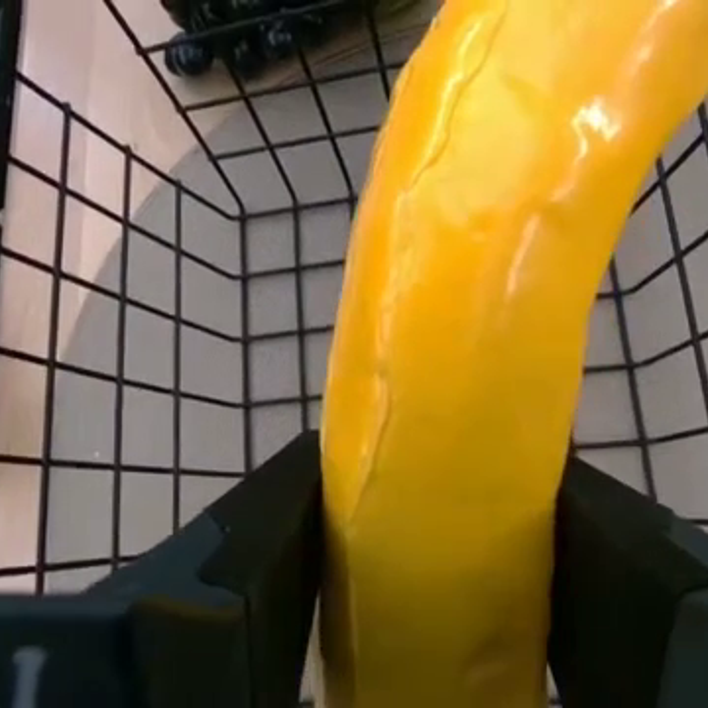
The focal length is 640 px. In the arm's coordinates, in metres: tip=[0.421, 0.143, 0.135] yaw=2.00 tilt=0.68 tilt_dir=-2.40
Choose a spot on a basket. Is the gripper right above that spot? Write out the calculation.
Basket: pixel (122, 295)
Spot straight below the gripper: (417, 457)
Gap right in the picture ≈ -0.108 m
Gap up in the picture ≈ 0.064 m
Picture right, in the arm's axes = (cos(yaw), sin(yaw)) = (cos(2.00), sin(2.00)) = (-0.416, 0.909)
Picture up, in the arm's axes = (-sin(yaw), cos(yaw)) = (-0.909, -0.416)
Move = gap right × picture right + gap up × picture up = -0.108 × (-0.416, 0.909) + 0.064 × (-0.909, -0.416) = (-0.013, -0.125) m
Target = tip + move = (0.421, 0.143) + (-0.013, -0.125) = (0.408, 0.018) m
Distance to move = √((-0.013)² + (-0.125)²) = 0.126 m
Lined up (within 0.02 m)? 0.126 ≥ 0.02, so no
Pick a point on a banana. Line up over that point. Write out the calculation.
Banana: pixel (467, 313)
Spot straight below the gripper: (417, 457)
Gap right in the picture ≈ 0.012 m
Gap up in the picture ≈ 0.011 m
Picture right, in the arm's axes = (cos(yaw), sin(yaw)) = (cos(2.00), sin(2.00)) = (-0.416, 0.909)
Picture up, in the arm's axes = (-sin(yaw), cos(yaw)) = (-0.909, -0.416)
Move = gap right × picture right + gap up × picture up = 0.012 × (-0.416, 0.909) + 0.011 × (-0.909, -0.416) = (-0.015, 0.006) m
Target = tip + move = (0.421, 0.143) + (-0.015, 0.006) = (0.406, 0.149) m
Distance to move = √((-0.015)² + 0.006²) = 0.016 m
Lined up to begin with (within 0.02 m)? 0.016 < 0.02, so yes
